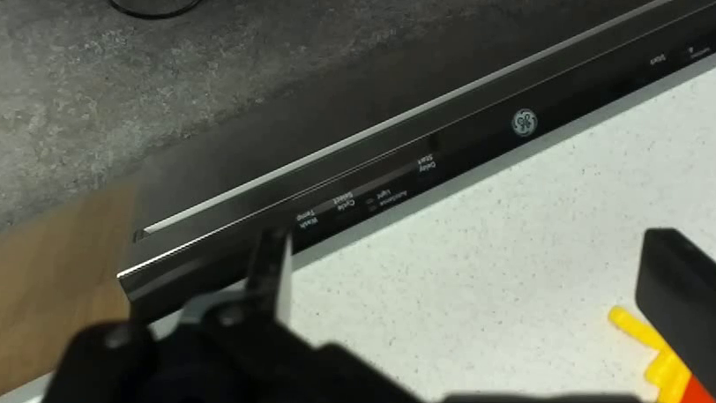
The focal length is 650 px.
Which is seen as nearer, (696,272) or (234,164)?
(696,272)

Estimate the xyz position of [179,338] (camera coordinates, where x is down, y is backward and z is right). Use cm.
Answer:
(2.5, -11.7, -3.2)

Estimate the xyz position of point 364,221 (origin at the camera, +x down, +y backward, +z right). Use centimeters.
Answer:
(1.3, -43.1, 0.4)

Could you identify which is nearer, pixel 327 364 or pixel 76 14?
pixel 327 364

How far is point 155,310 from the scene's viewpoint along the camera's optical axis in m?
0.44

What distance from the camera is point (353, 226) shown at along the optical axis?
0.43m

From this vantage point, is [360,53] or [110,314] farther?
[360,53]

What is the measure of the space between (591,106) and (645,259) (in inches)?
14.91

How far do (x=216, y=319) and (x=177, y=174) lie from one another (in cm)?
68.4

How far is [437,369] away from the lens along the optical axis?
17.58 inches

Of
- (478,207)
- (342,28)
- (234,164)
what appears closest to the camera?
(478,207)

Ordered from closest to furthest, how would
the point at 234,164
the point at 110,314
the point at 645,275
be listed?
1. the point at 645,275
2. the point at 110,314
3. the point at 234,164

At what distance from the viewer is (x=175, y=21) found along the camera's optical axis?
1.17 metres

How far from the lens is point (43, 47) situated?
3.687 feet

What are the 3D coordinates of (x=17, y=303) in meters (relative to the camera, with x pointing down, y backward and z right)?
(0.097, -0.609, -0.324)

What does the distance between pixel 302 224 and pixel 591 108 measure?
0.802 ft

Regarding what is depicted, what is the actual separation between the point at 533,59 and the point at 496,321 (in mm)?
260

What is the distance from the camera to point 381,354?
0.43m

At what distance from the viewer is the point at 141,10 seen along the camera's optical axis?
1140 mm

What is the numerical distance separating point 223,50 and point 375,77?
305 millimetres

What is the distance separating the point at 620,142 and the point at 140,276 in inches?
13.49

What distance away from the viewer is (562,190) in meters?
0.45

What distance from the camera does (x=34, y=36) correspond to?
3.659 feet
